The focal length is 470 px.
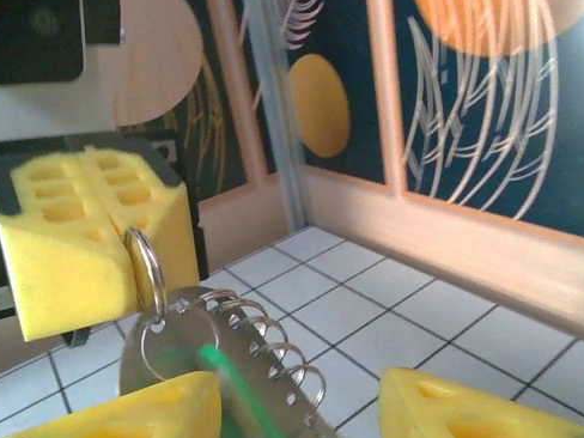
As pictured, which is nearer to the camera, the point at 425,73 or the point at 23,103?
the point at 23,103

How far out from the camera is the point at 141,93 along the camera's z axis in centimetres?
74.9

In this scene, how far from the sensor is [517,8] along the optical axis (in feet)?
1.599

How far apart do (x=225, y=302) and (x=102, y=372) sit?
601mm

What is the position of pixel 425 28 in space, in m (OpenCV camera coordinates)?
(0.165, -0.237, 0.585)

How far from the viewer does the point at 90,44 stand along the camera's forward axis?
0.550ft

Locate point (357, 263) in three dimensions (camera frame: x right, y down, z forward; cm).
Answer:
(10.6, 7.3, 77.1)

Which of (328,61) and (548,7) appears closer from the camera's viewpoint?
(548,7)

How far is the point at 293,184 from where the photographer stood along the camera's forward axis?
36.85 inches

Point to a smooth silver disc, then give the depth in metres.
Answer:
[172, 350], 0.110 metres

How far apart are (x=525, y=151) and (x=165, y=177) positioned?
19.72 inches

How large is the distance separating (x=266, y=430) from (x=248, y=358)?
0.054ft

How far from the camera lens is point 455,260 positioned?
26.94 inches

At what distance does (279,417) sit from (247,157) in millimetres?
797

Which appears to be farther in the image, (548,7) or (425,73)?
(425,73)

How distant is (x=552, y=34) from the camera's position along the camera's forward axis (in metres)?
0.468

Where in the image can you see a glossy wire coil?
[278, 348]

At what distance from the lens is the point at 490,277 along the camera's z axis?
0.644 metres

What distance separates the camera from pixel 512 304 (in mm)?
632
